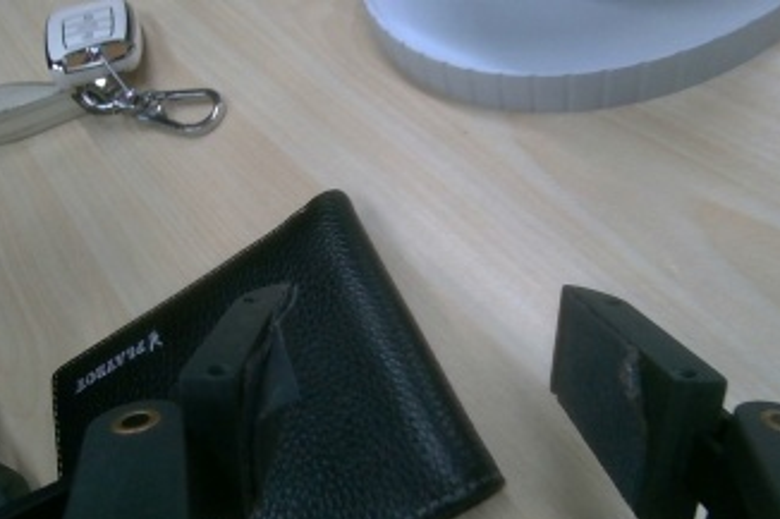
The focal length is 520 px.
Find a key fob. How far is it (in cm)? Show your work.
Pixel: (94, 29)
Endpoints: (45, 53), (140, 30)
Size in the image = sqrt((140 - 45)**2 + (53 - 30)**2) = 98 px
Physical size ~ 4.1 cm
Distance = focal length * physical size / size in the image = 520 * 4.1 / 98 = 21.8 cm
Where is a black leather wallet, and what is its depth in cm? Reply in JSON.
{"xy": [384, 465], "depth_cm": 12.0}
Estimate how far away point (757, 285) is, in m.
0.13
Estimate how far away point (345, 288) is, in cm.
14.4
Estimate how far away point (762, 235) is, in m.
0.14
